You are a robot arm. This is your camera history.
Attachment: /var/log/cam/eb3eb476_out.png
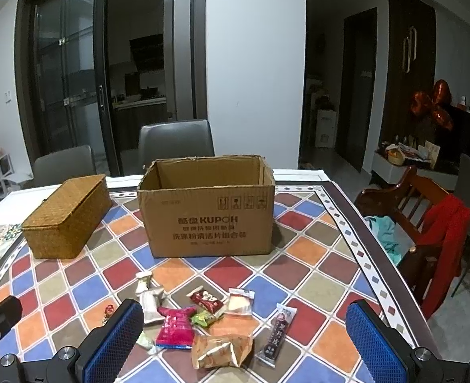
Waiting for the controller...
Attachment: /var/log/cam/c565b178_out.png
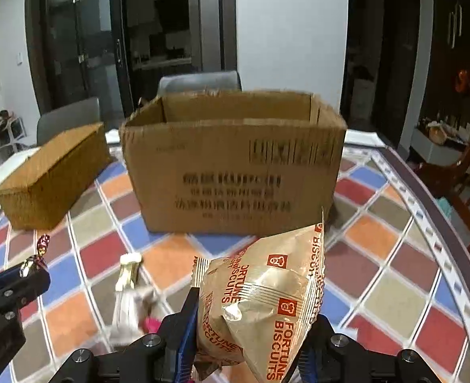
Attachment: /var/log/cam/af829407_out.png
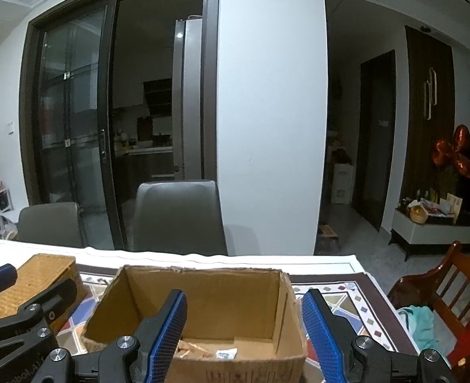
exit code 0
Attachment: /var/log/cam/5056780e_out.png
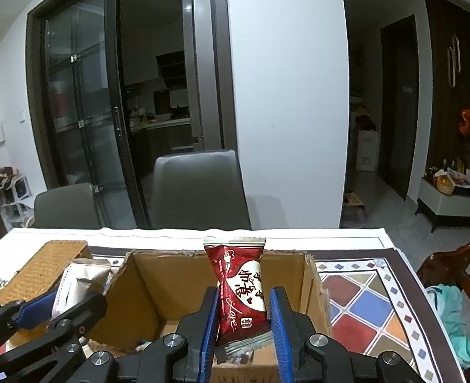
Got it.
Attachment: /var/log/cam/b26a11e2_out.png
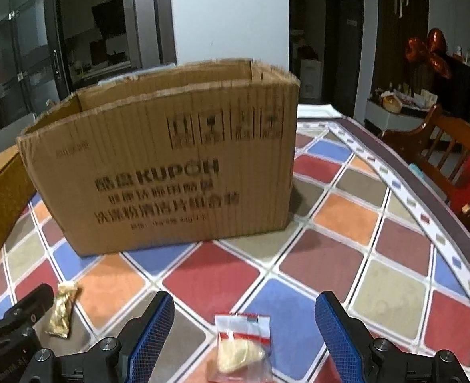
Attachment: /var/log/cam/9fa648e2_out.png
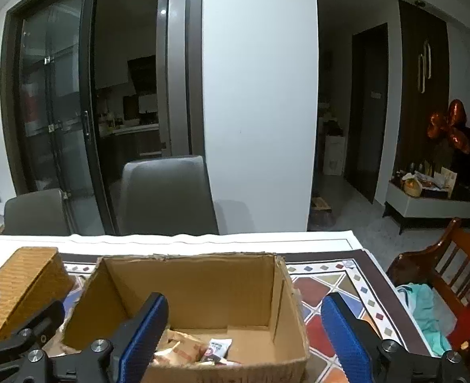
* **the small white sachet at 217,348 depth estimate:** 29.2 cm
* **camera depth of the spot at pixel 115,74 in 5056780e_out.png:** 130.5 cm
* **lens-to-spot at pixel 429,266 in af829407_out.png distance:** 171.4 cm
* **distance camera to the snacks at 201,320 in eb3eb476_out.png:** 31.5 cm
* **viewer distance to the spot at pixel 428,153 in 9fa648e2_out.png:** 192.3 cm
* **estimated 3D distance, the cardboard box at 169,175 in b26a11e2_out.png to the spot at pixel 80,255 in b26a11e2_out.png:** 15.0 cm
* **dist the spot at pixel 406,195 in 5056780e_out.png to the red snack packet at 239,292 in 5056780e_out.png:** 288.8 cm
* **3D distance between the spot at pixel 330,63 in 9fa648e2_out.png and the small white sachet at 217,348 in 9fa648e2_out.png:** 405.8 cm
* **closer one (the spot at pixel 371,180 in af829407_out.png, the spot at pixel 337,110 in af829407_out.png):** The spot at pixel 371,180 in af829407_out.png
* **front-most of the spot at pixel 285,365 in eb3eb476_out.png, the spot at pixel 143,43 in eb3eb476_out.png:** The spot at pixel 285,365 in eb3eb476_out.png
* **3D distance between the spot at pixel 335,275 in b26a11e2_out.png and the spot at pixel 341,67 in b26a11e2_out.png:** 318.0 cm
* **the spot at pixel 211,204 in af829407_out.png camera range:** 104.2 cm
